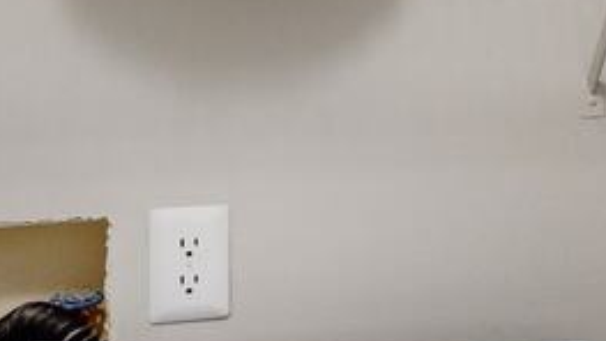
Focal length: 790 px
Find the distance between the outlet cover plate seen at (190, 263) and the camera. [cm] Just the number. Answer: 83.6
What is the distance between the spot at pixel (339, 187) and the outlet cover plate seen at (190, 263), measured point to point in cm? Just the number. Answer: 18.2
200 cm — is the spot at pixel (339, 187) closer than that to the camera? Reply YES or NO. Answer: YES
